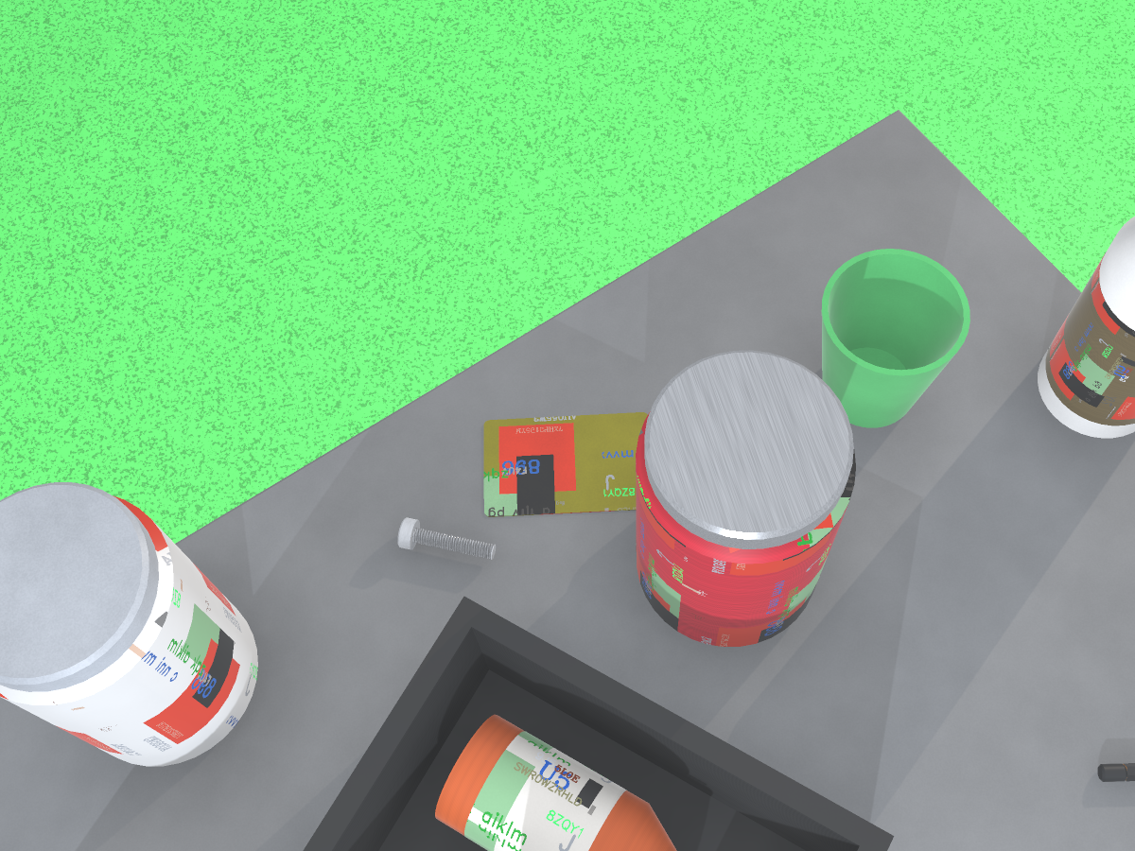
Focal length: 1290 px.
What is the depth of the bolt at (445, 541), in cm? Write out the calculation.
Actual span ≈ 4.8 cm
Endpoints: (398, 531), (493, 552)
Apparent span = √((493 - 398)² + (552 - 531)²) = 97 px
Distance = focal length × actual span / apparent span = 1290 × 4.8 / 97 = 63.8 cm
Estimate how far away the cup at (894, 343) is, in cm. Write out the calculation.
Actual span ≈ 6.6 cm
Endpoints: (826, 286), (935, 377)
Apparent span = √((935 - 826)² + (377 - 286)²) = 142 px
Distance = focal length × actual span / apparent span = 1290 × 6.6 / 142 = 60.0 cm
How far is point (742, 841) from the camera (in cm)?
57.8
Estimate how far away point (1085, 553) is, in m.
0.629
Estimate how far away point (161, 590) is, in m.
0.503
